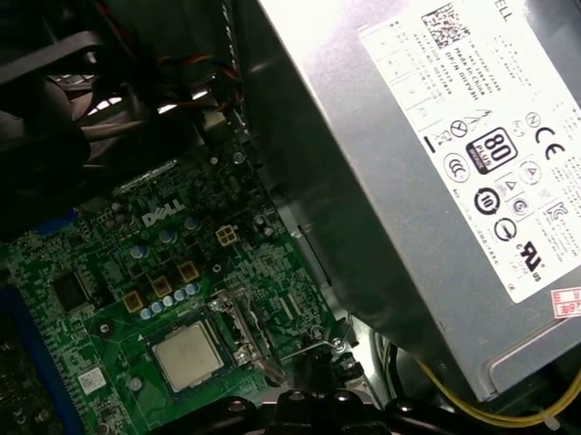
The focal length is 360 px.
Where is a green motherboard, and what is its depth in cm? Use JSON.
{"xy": [174, 289], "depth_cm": 21.7}
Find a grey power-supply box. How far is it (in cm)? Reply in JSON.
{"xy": [416, 124], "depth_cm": 9.0}
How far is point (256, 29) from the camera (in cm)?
10.4
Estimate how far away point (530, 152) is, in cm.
9.1
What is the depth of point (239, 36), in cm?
12.7
